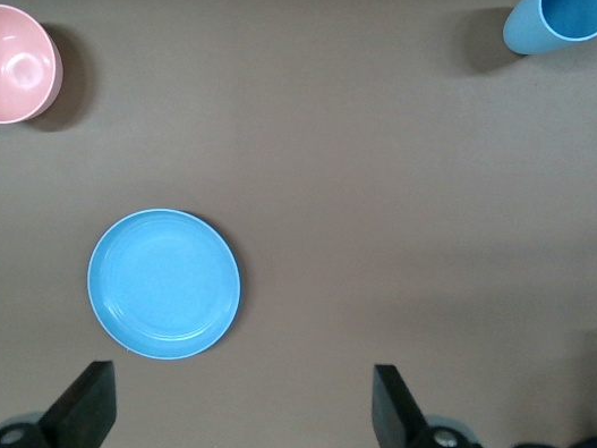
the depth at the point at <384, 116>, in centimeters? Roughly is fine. Maybe 55 cm.
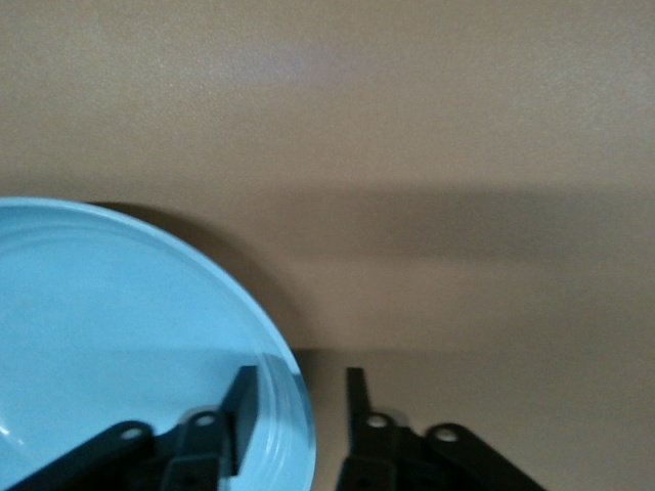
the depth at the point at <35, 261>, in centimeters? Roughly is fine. Maybe 16 cm.
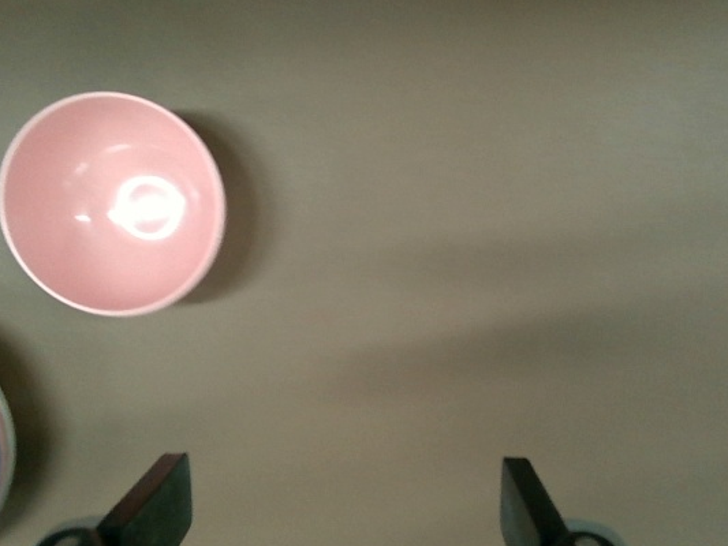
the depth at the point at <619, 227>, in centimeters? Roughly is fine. Maybe 38 cm.
